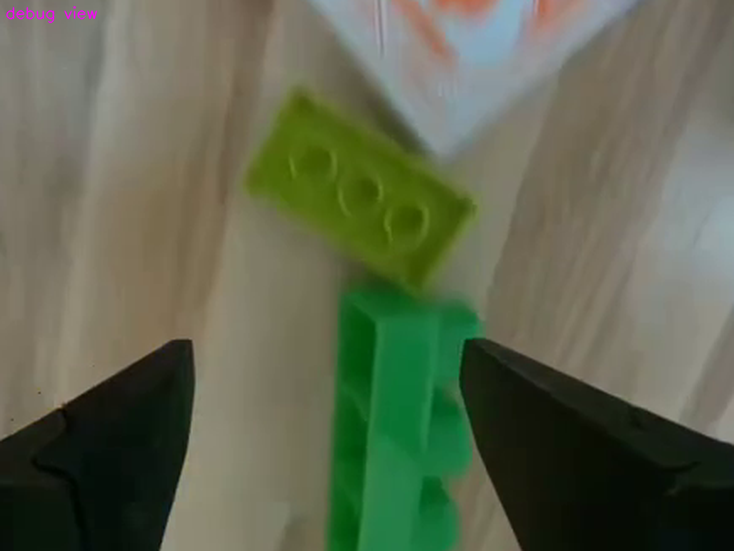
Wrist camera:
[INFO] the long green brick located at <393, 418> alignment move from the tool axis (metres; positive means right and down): (0.02, 0.04)
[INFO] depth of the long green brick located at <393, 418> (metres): 0.15
